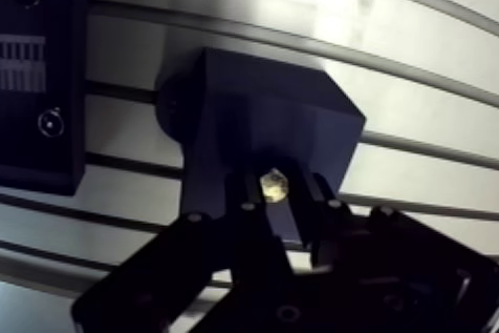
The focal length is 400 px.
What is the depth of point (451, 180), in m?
0.269
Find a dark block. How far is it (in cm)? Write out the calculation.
Pixel: (275, 113)
Edges: (193, 129), (351, 155)
Size in the image = √((351 − 193)² + (155 − 129)²) = 160 px
Actual size ≈ 7.4 cm
Distance = focal length × actual size ÷ size in the image = 400 × 7.4 ÷ 160 = 18.5 cm
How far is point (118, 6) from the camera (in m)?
0.220
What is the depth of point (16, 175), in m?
0.232
